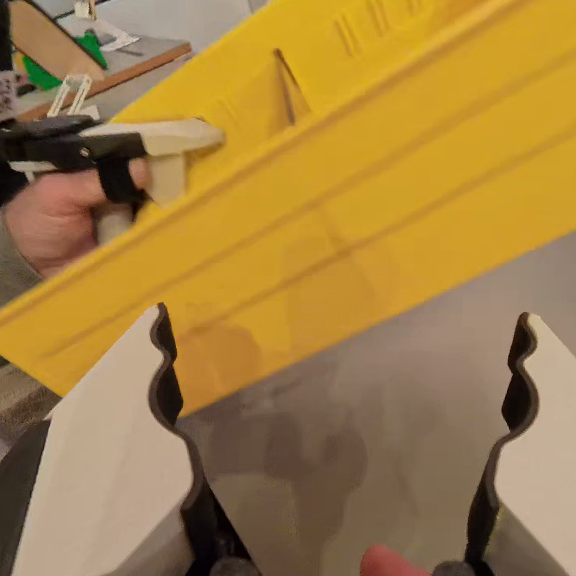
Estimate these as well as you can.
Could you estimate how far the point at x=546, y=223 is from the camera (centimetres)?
16.9 centimetres
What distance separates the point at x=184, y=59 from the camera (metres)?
1.829 metres
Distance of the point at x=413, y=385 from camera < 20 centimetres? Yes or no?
no
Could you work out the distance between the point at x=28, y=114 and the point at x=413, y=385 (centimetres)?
184.5 centimetres
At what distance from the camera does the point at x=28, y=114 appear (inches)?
68.3 inches
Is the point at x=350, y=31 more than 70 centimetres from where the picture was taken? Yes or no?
no
